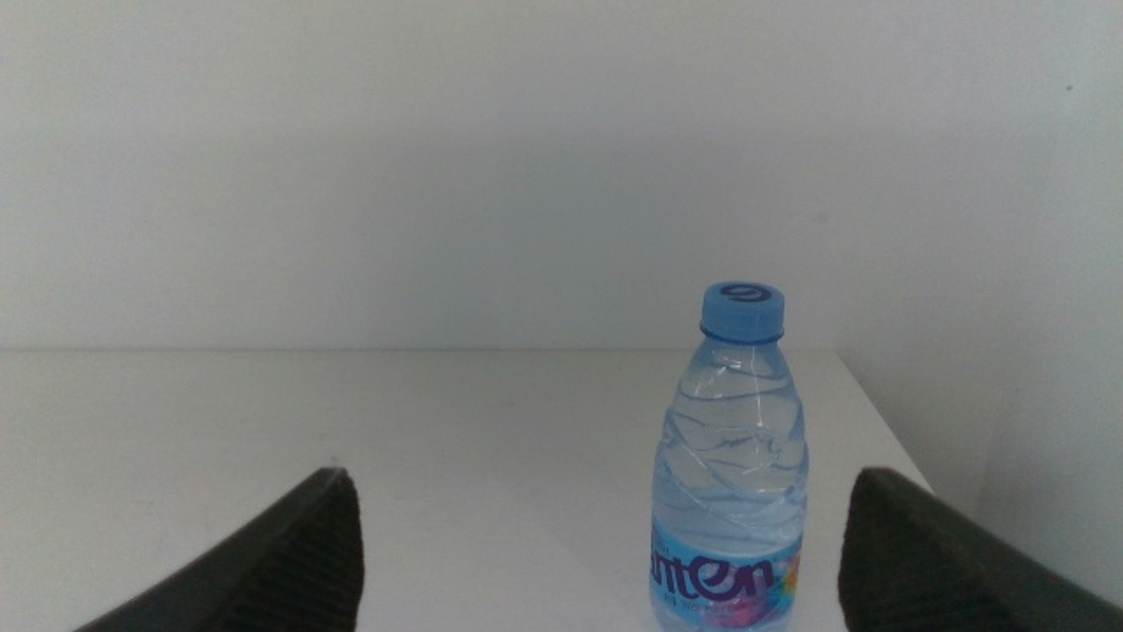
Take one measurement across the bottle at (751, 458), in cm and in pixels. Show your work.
Actual size ≈ 6.0 cm
Opposite edges: (657, 455), (808, 460)
Apparent size = √((808 - 657)² + (460 - 455)²) = 151 px
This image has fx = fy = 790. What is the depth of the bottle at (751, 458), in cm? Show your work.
Depth = focal length · actual size / apparent size = 790 · 6.0 / 151 = 31.4 cm
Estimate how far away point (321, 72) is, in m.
0.568
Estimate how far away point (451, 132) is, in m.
0.582
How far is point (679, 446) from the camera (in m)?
0.313
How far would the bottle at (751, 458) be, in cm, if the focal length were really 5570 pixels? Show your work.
Depth = focal length · actual size / apparent size = 5570 · 6.0 / 151 = 221.3 cm
